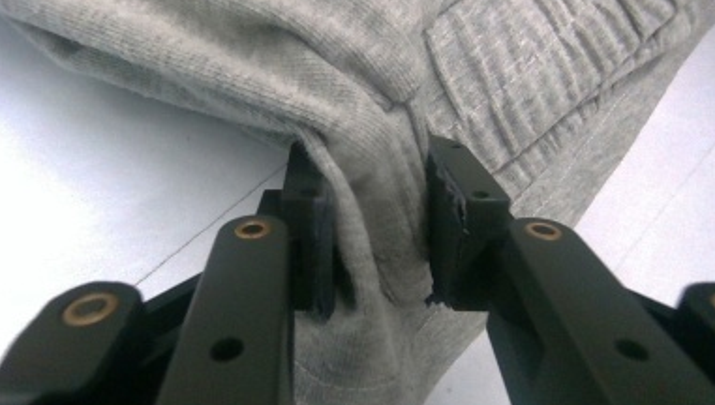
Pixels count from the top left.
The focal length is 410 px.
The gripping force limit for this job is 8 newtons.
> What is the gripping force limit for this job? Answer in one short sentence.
The gripping force limit is 8 newtons.
> Depth reading at the point at column 117, row 212? Measure in cm.
10.0cm.
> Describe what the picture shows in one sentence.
A black two-fingered gripper is pinching a fold of grey ribbed fabric above a white surface.
> Ranking the point at column 498, row 254 and the point at column 66, row 74 by distance from the camera, which comes out farther?
The point at column 66, row 74.
> Please tell me the depth of the grey cloth near column 517, row 87 as seen from the camera. Measure in cm.
11.4cm.
> Determine whether the point at column 2, row 308 is positioned at a distance of less than 21cm from the camera. True or false?
True.
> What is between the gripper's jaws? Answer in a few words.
A bunched-up piece of fabric
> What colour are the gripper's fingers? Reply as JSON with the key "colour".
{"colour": "black"}
